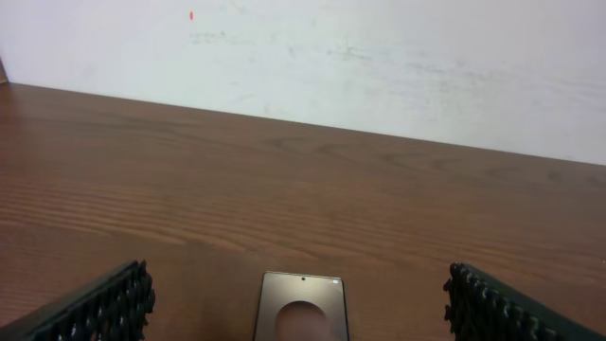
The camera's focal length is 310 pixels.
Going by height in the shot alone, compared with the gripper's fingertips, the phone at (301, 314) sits lower.
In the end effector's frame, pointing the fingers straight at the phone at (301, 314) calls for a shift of 0.3 centimeters left and 15.6 centimeters down.
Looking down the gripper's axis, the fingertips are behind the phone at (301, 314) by 11.3 centimeters.
